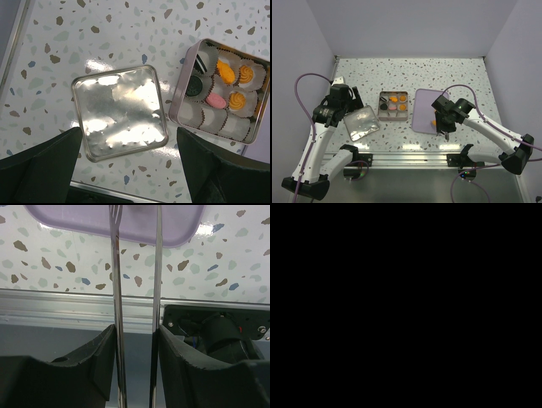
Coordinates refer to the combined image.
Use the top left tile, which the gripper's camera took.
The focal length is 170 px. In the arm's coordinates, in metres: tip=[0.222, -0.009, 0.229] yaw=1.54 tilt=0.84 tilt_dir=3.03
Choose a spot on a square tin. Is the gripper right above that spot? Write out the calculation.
Square tin: at (179, 97)
Spot straight below the gripper: (124, 113)
Offset right in the picture ≈ 0.113 m
Offset up in the picture ≈ 0.034 m
Picture right, in the arm's axes = (cos(yaw), sin(yaw)) = (cos(1.54), sin(1.54)) = (0.031, 1.000)
Picture up, in the arm's axes = (-sin(yaw), cos(yaw)) = (-1.000, 0.031)
Move = offset right · picture right + offset up · picture up = 0.113 · (0.031, 1.000) + 0.034 · (-1.000, 0.031) = (-0.030, 0.114) m
Target = tip + move = (0.222, -0.009) + (-0.030, 0.114) = (0.192, 0.105) m
Length of the move = √((-0.030)² + 0.114²) = 0.118 m
Lined up (within 0.02 m)? 0.118 ≥ 0.02, so no
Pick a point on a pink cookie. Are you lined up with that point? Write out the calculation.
Pink cookie: at (216, 100)
Spot straight below the gripper: (124, 113)
Offset right in the picture ≈ 0.196 m
Offset up in the picture ≈ 0.029 m
Picture right, in the arm's axes = (cos(yaw), sin(yaw)) = (cos(1.54), sin(1.54)) = (0.031, 1.000)
Picture up, in the arm's axes = (-sin(yaw), cos(yaw)) = (-1.000, 0.031)
Move = offset right · picture right + offset up · picture up = 0.196 · (0.031, 1.000) + 0.029 · (-1.000, 0.031) = (-0.023, 0.197) m
Target = tip + move = (0.222, -0.009) + (-0.023, 0.197) = (0.199, 0.188) m
Length of the move = √((-0.023)² + 0.197²) = 0.198 m
Lined up (within 0.02 m)? 0.198 ≥ 0.02, so no
